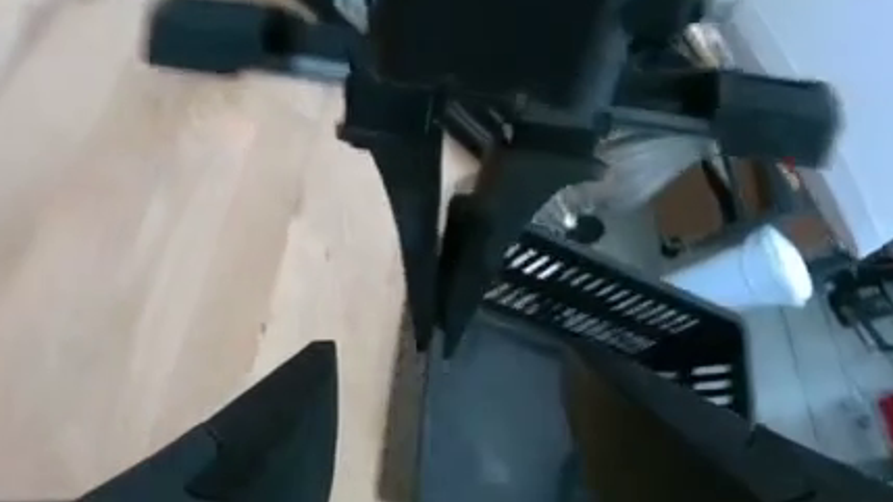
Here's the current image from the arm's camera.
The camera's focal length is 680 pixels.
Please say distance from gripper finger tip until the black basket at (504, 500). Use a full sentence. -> The Euclidean distance from the gripper fingertips to the black basket at (504, 500) is 16.8 centimeters.
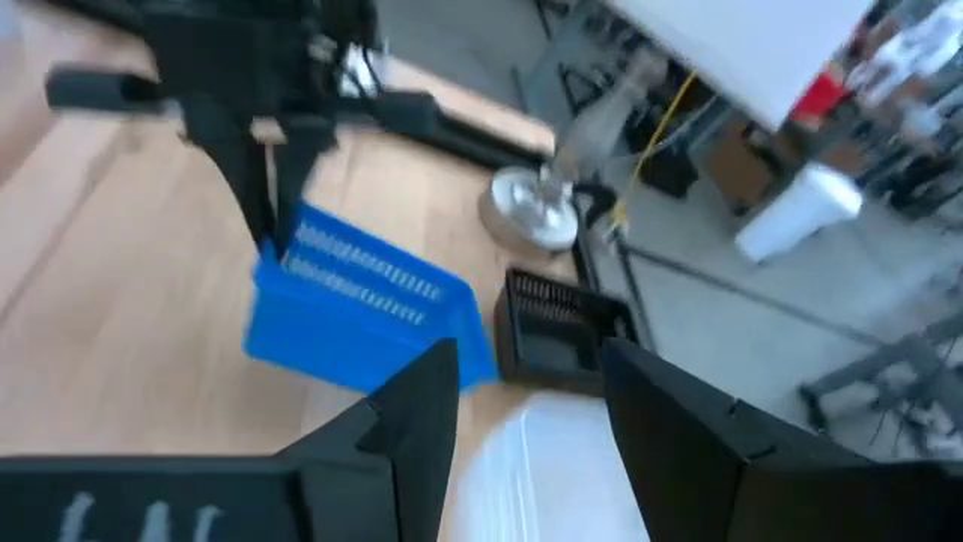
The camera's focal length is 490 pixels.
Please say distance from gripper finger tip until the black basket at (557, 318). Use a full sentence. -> The Euclidean distance from the gripper fingertips to the black basket at (557, 318) is 42.9 centimeters.
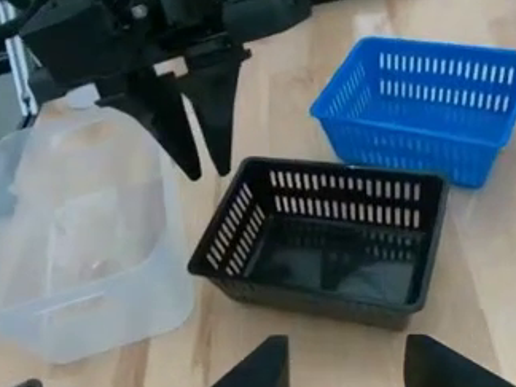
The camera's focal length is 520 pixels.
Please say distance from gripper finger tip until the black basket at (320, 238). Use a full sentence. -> The Euclidean distance from the gripper fingertips to the black basket at (320, 238) is 29.2 centimeters.
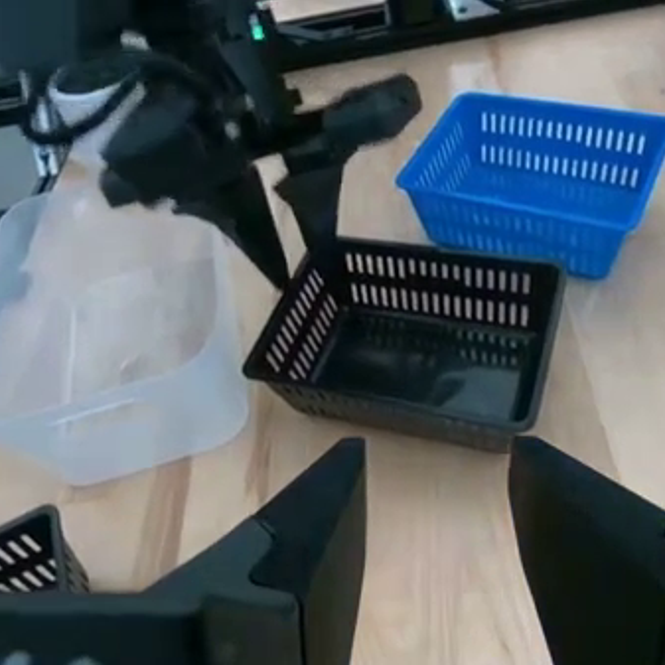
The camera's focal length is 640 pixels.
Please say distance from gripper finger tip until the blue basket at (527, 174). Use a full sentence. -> The Euclidean distance from the gripper fingertips to the blue basket at (527, 174) is 40.7 centimeters.
